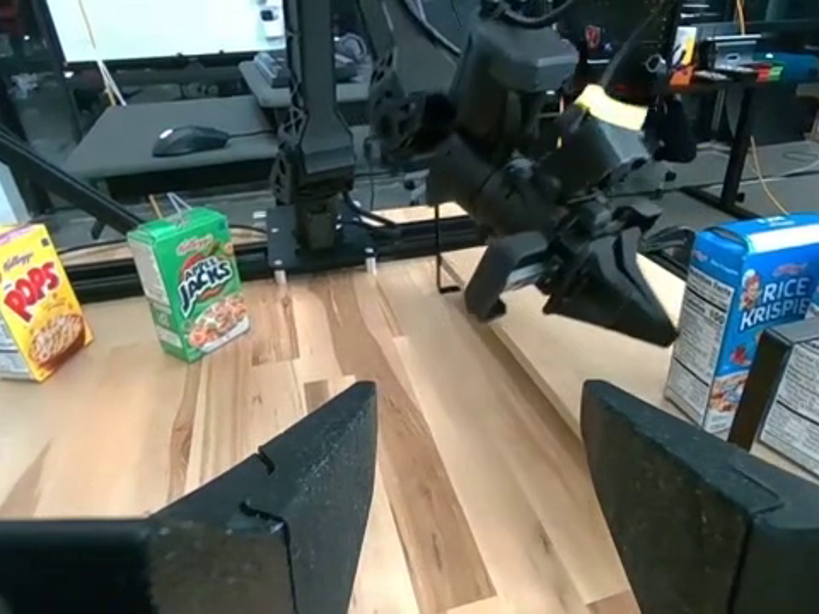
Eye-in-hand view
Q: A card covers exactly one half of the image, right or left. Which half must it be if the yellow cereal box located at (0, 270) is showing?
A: Right.
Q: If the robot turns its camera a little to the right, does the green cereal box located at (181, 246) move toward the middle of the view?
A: No.
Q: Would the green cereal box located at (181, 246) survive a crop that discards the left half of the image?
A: No.
